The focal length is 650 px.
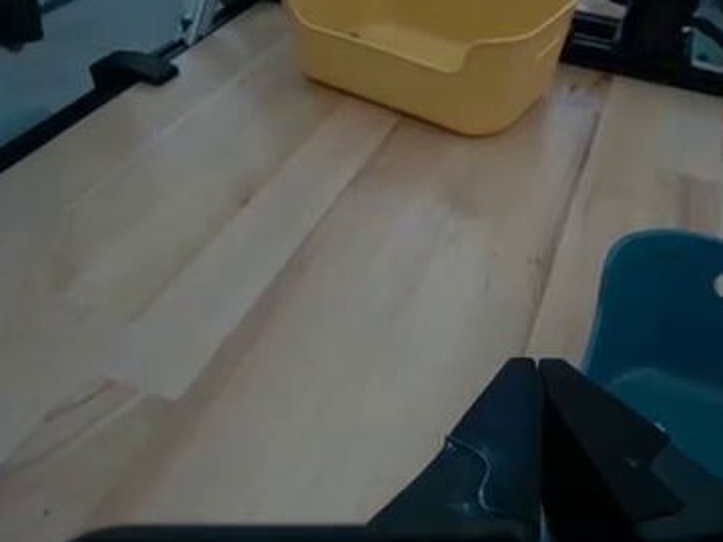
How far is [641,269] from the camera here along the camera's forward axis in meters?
0.260

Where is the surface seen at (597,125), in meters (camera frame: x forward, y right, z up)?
(0.467, 0.177, 0.109)

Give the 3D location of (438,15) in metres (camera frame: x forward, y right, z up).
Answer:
(0.535, 0.065, 0.212)

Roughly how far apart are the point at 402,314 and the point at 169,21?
400 millimetres

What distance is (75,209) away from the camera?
40.5 centimetres

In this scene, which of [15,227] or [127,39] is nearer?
[15,227]

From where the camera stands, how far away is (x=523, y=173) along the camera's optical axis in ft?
1.387

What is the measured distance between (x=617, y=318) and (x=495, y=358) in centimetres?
6.6

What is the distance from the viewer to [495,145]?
0.447 meters

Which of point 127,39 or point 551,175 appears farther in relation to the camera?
point 127,39

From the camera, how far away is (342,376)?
0.308 metres

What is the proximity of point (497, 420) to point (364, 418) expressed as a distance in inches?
8.54

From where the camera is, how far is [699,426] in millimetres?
272

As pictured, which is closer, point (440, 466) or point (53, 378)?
point (440, 466)

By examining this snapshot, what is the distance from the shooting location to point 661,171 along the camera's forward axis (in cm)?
42.2

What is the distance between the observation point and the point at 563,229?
380 millimetres

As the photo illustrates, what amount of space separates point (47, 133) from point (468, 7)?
0.317m

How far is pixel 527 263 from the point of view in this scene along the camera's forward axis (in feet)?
1.177

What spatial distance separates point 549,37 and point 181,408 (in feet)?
1.061

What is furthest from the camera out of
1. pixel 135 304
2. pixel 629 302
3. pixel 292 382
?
pixel 135 304

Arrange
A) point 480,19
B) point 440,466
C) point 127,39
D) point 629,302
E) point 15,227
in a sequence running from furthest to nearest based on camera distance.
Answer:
1. point 127,39
2. point 480,19
3. point 15,227
4. point 629,302
5. point 440,466

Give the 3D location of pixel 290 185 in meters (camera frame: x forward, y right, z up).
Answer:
(0.417, -0.042, 0.053)

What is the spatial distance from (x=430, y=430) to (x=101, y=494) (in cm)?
13.2
